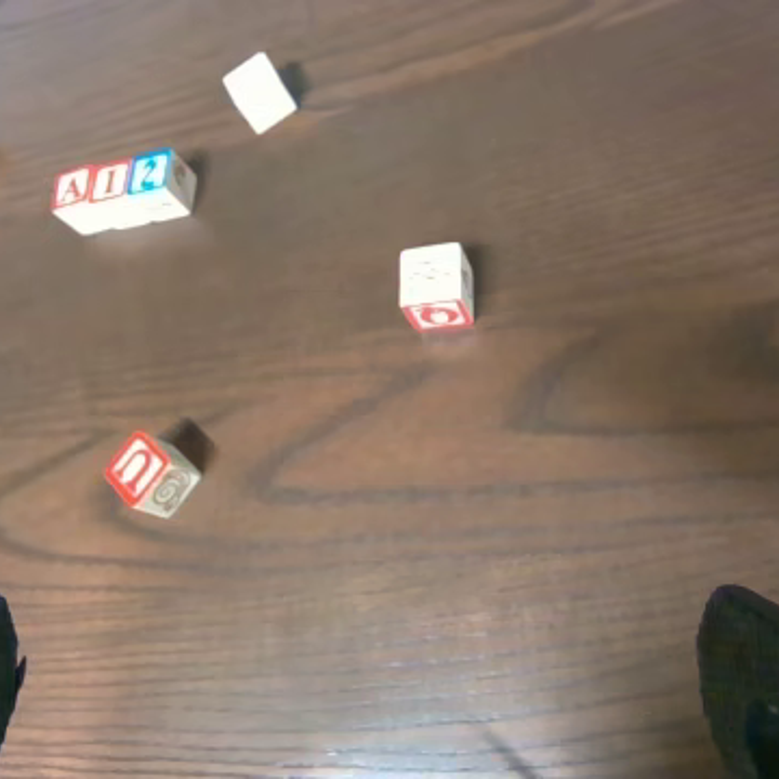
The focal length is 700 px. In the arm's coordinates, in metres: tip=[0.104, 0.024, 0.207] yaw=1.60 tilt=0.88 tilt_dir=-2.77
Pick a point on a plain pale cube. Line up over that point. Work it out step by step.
Plain pale cube: at (436, 271)
Spot straight below the gripper: (553, 664)
Gap right in the image ~ -0.031 m
Gap up in the image ~ 0.172 m
Image right, in the arm's axes = (cos(yaw), sin(yaw)) = (cos(1.60), sin(1.60)) = (-0.029, 1.000)
Image up, in the arm's axes = (-sin(yaw), cos(yaw)) = (-1.000, -0.029)
Move = gap right * image right + gap up * image up = -0.031 * (-0.029, 1.000) + 0.172 * (-1.000, -0.029) = (-0.171, -0.036) m
Target = tip + move = (0.104, 0.024) + (-0.171, -0.036) = (-0.067, -0.012) m
Length of the move = sqrt((-0.171)**2 + (-0.036)**2) = 0.175 m
Lined up before the move (within 0.02 m)? 0.175 >= 0.02, so no
